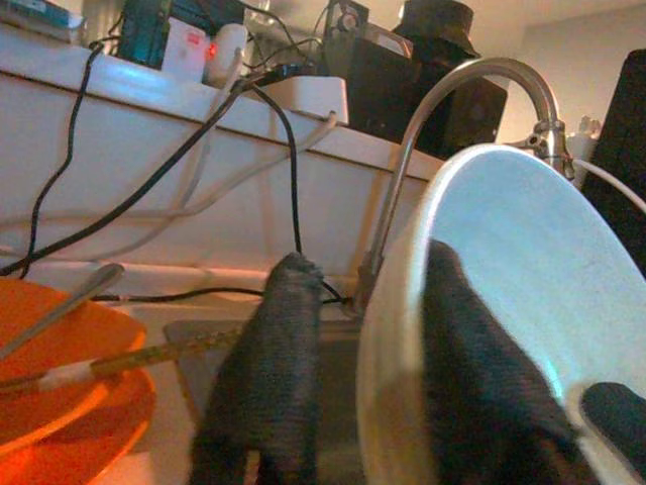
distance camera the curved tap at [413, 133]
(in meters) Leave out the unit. 0.511
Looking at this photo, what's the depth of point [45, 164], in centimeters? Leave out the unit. 36.9
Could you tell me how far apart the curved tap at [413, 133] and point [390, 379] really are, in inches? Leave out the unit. 18.8
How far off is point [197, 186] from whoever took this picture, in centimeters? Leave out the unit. 45.1
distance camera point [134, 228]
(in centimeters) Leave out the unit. 43.3
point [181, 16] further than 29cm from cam yes
